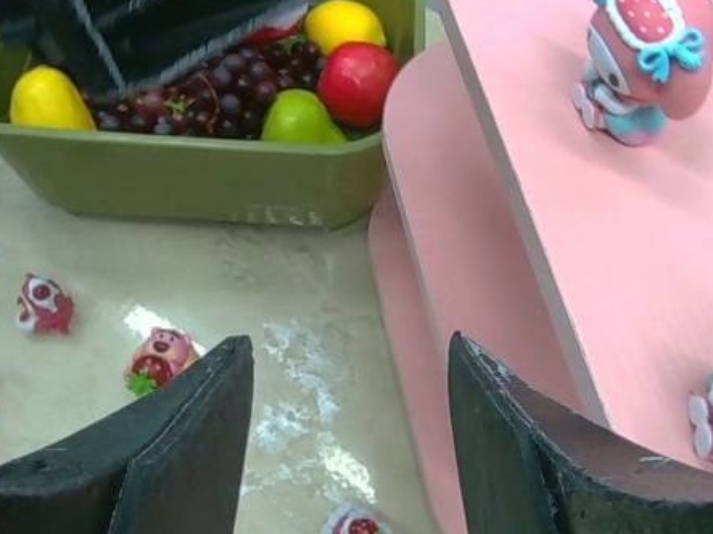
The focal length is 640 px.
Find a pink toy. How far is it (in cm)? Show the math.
Pixel: (654, 29)
Opposite edges: (588, 42), (711, 67)
Size in pixels = √((711 − 588)² + (67 − 42)²) = 126 px
Actual size ≈ 4.0 cm
Depth = focal length × actual size ÷ size in pixels = 640 × 4.0 ÷ 126 = 20.3 cm
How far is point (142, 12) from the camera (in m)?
0.160
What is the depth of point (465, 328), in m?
0.380
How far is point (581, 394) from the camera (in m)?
0.212
